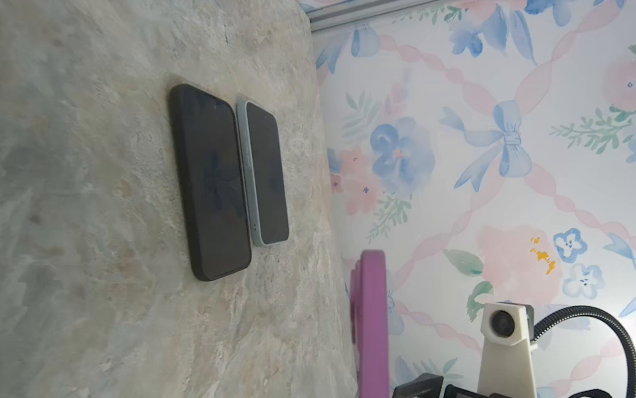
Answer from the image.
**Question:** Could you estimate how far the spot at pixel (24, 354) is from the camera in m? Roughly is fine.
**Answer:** 0.17 metres.

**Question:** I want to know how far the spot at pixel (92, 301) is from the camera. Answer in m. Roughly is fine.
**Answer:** 0.21 metres.

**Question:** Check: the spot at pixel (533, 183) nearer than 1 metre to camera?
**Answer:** Yes.

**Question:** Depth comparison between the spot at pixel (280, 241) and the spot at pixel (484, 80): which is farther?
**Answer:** The spot at pixel (484, 80).

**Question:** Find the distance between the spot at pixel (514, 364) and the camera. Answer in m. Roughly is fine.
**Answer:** 0.25 metres.

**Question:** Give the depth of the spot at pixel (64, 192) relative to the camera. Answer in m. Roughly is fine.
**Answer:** 0.20 metres.

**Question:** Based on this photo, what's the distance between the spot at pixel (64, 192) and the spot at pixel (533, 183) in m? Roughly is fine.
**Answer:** 0.68 metres.

